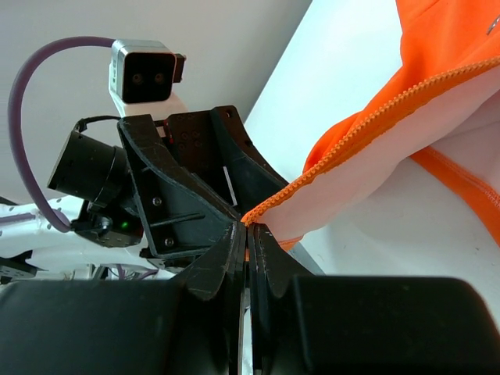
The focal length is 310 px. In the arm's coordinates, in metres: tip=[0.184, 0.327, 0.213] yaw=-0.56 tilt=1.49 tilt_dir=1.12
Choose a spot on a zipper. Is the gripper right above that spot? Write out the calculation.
Zipper: at (348, 146)
Spot straight below the gripper: (446, 294)
Error right in the image ≈ 0.044 m (as if seen from straight overhead; perspective puts the point's pixel left of the landing spot)
Error up in the image ≈ 0.037 m
Image right, in the arm's axes = (cos(yaw), sin(yaw)) = (cos(-0.56), sin(-0.56)) = (0.847, -0.531)
Image up, in the arm's axes = (-sin(yaw), cos(yaw)) = (0.531, 0.847)
Move = error right × image right + error up × image up = 0.044 × (0.847, -0.531) + 0.037 × (0.531, 0.847) = (0.057, 0.008) m
New position = tip + move = (0.184, 0.327) + (0.057, 0.008) = (0.241, 0.335) m
Length of the move = √(0.057² + 0.008²) = 0.058 m
Lined up (within 0.02 m)? 0.058 ≥ 0.02, so no
